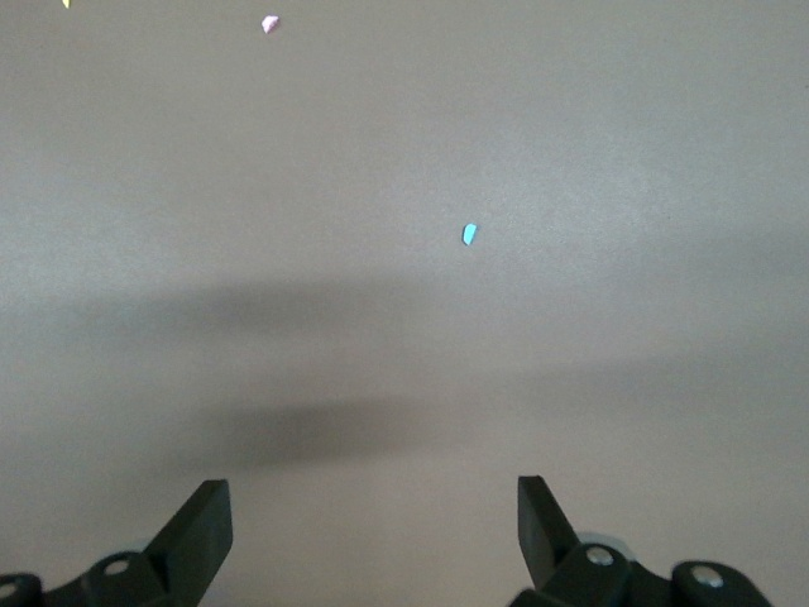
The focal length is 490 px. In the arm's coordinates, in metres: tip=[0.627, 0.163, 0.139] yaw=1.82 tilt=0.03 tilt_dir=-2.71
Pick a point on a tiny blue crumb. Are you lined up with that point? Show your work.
Tiny blue crumb: at (470, 228)
Where the gripper would land: (389, 381)
Error right in the picture ~ 0.052 m
Error up in the picture ~ 0.094 m
Picture right, in the arm's axes = (cos(yaw), sin(yaw)) = (cos(1.82), sin(1.82)) = (-0.247, 0.969)
Picture up, in the arm's axes = (-sin(yaw), cos(yaw)) = (-0.969, -0.247)
Move = error right * picture right + error up * picture up = 0.052 * (-0.247, 0.969) + 0.094 * (-0.969, -0.247) = (-0.104, 0.027) m
Target = tip + move = (0.627, 0.163) + (-0.104, 0.027) = (0.523, 0.190) m
Length of the move = sqrt((-0.104)**2 + 0.027**2) = 0.107 m
Lined up (within 0.02 m)? 0.107 >= 0.02, so no
